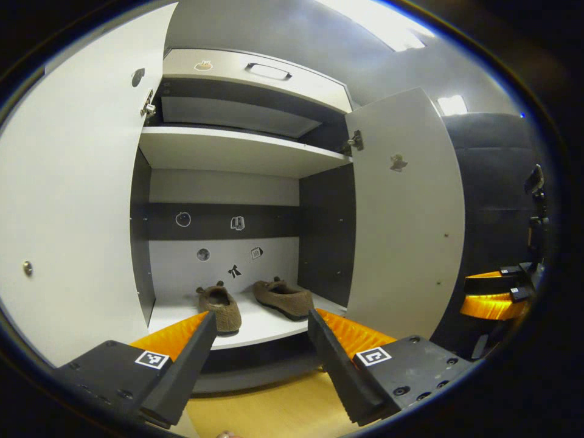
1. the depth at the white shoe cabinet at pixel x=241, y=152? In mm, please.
400mm
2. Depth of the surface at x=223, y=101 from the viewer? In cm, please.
39.3cm
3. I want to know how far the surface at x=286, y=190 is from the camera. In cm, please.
66.0cm
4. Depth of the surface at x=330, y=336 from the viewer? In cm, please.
10.0cm
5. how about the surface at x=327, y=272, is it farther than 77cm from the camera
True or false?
False
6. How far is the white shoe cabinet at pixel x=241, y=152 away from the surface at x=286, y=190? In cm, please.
28.2cm
